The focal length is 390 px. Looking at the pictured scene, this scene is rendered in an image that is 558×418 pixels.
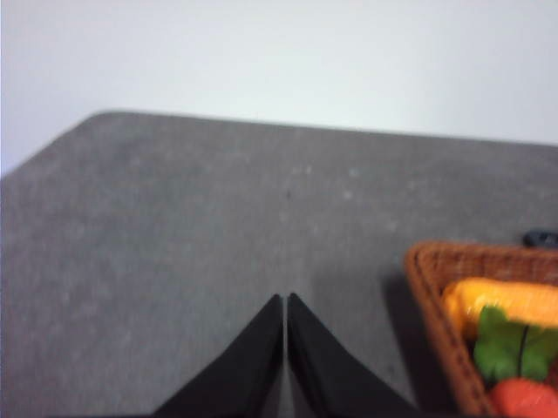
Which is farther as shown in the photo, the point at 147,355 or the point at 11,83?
the point at 11,83

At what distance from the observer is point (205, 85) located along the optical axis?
2.358 ft

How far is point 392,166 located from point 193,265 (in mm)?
373

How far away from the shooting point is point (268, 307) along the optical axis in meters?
0.117

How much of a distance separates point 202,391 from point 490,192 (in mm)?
581

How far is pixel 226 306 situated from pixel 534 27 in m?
0.700

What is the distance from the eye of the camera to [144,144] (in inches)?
24.12

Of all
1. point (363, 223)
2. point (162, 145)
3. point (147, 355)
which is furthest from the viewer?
point (162, 145)

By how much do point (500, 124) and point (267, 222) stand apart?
565 millimetres

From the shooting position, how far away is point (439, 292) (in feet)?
1.024

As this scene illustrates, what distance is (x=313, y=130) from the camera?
0.747 metres

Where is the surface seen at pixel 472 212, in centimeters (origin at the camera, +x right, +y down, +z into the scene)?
(23.4, 0.6, 50.9)

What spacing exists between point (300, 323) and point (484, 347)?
0.189m

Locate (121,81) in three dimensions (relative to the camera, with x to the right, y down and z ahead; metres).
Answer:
(-0.302, -0.228, 0.714)

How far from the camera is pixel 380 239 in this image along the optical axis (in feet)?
1.440

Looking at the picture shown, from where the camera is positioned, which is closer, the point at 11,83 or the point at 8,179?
the point at 8,179

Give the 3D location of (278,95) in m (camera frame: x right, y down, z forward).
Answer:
(-0.022, -0.209, 0.729)

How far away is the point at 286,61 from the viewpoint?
69.8cm

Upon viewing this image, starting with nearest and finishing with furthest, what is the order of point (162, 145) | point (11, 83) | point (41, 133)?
point (162, 145) → point (11, 83) → point (41, 133)

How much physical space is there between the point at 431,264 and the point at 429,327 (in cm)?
7.8

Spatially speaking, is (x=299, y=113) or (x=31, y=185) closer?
(x=31, y=185)

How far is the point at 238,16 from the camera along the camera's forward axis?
66.2cm

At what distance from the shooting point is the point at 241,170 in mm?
561
